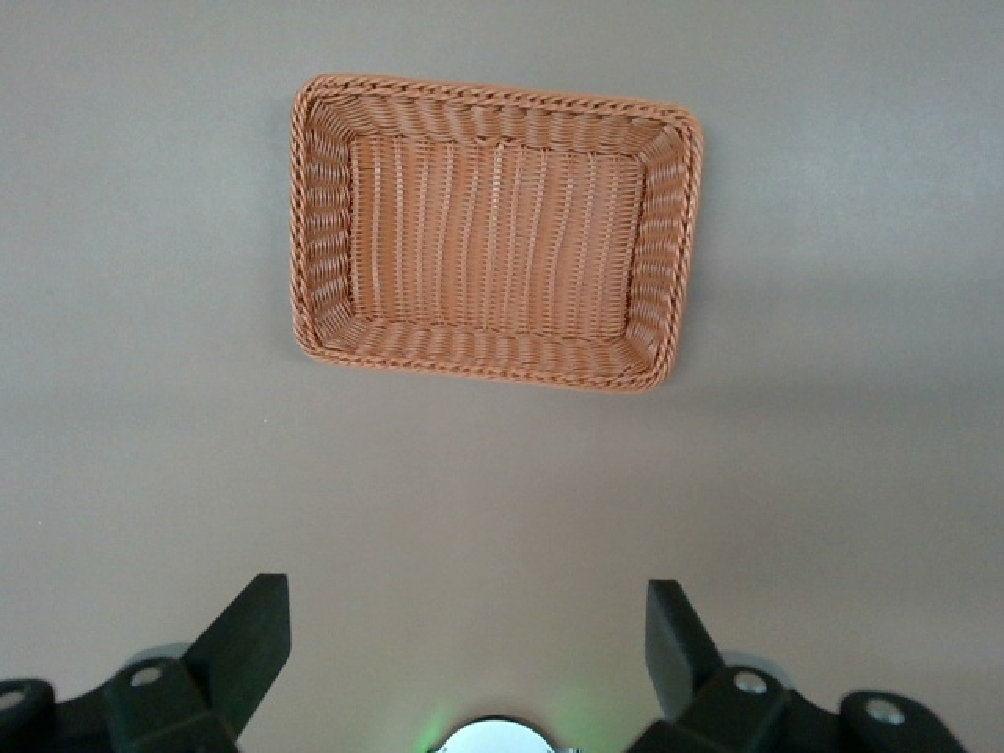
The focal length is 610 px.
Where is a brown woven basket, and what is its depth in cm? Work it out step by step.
Pixel: (490, 231)
Edge pixels: (292, 213), (688, 251)
Size in the image = √((688 − 292)² + (251 − 213)²) = 398 px
Actual size ≈ 34.5 cm
Depth = focal length × actual size ÷ size in the image = 610 × 34.5 ÷ 398 = 52.9 cm
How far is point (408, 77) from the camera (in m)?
0.55
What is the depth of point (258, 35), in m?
0.54
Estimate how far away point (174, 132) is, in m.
0.57
